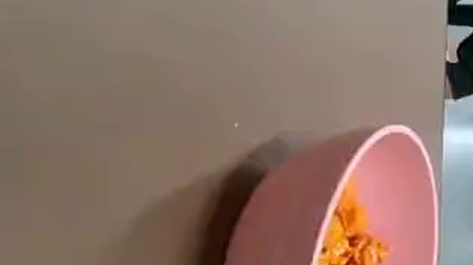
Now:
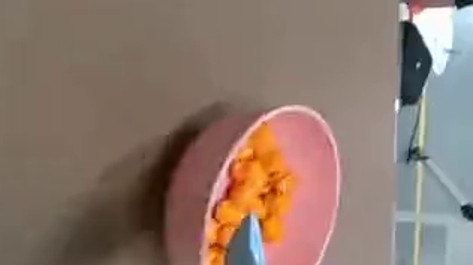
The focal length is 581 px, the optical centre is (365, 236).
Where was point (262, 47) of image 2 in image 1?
[331, 76]
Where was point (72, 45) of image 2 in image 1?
[109, 7]
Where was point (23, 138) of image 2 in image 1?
[21, 145]
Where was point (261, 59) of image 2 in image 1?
[329, 91]
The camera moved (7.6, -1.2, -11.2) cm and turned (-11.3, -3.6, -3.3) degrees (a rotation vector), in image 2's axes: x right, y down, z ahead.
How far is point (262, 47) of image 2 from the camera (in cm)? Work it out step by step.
In image 1: (331, 76)
Lens distortion: small
With the camera's turn undone = (331, 76) rotated by (11.3, 3.6, 3.3) degrees = (380, -57)
Parallax in x = 380 - 262 = 118 px
Pixels from centre = 380 - 365 = 15 px
Depth = (focal length * move right - pixels from centre * move ahead) / parallax = (581 * 7.6 - 15 * (-11.2)) / 118 = (4415.6 - (-168)) / 118 = 4583.6 / 118 = 38.8 cm
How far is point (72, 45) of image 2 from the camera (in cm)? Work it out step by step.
In image 1: (109, 7)
Lens distortion: small
With the camera's turn undone = (109, 7) rotated by (11.3, 3.6, 3.3) degrees = (145, -145)
Parallax in y = -145 - 45 = -190 px
Pixels from centre = -145 - 236 = -381 px
Depth = (focal length * move down - pixels from centre * move ahead) / parallax = (581 * (-1.2) - (-381) * (-11.2)) / (-190) = (-697.2 - 4267.2) / (-190) = -4964.4 / (-190) = 26.1 cm
